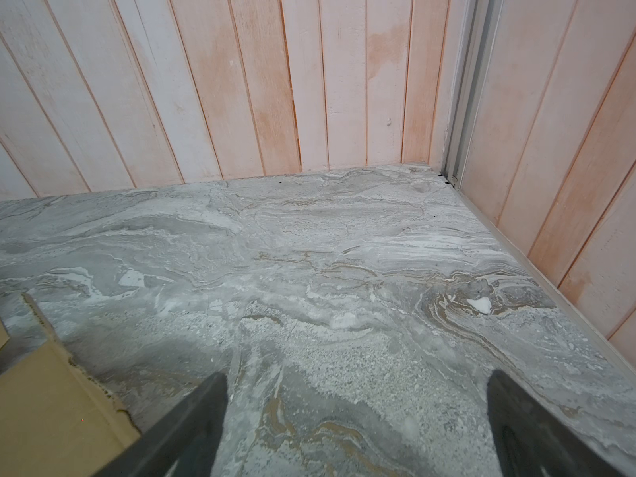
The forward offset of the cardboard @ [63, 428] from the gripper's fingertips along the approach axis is 4 centimeters.
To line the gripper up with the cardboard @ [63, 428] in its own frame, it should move 19 centimeters to the left and 10 centimeters down.
